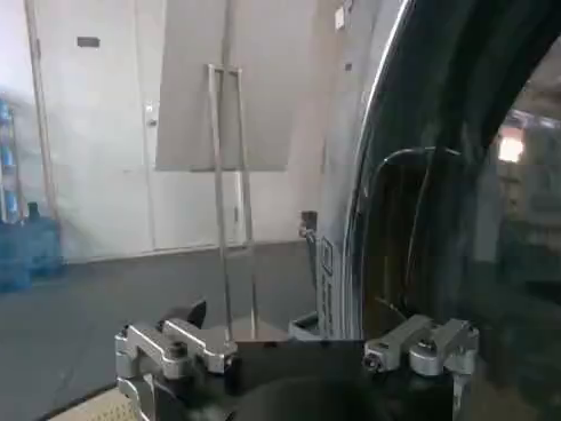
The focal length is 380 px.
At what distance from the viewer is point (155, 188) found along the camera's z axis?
9.412ft

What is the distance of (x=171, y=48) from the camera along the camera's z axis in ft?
3.759

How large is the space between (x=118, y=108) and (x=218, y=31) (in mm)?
1848

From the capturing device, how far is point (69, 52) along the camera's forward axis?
103.42 inches

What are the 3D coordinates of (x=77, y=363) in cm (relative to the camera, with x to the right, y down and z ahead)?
(-73.3, 54.8, 132.8)

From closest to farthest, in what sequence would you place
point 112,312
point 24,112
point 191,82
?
point 191,82 < point 112,312 < point 24,112

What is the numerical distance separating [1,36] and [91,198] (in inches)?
47.70

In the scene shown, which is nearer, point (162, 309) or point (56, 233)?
point (162, 309)

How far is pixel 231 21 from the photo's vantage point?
120.6 centimetres

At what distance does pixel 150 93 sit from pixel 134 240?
111.0 centimetres

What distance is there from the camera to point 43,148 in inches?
103.68

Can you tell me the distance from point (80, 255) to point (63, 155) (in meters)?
0.741

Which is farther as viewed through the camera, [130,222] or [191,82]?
[130,222]

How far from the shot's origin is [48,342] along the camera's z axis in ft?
4.930

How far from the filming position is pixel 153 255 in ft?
9.655

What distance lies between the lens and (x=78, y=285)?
7.600 ft

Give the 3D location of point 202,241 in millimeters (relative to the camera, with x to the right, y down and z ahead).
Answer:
(-620, 251, 3005)

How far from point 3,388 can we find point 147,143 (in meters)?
1.972

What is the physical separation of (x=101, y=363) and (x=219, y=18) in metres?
1.236

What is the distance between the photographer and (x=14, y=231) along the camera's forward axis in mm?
2269

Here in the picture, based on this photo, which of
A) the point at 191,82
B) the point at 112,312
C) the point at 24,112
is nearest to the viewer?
the point at 191,82

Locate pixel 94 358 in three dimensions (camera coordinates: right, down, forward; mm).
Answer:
(-682, 541, 1353)

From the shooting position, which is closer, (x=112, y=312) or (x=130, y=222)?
(x=112, y=312)
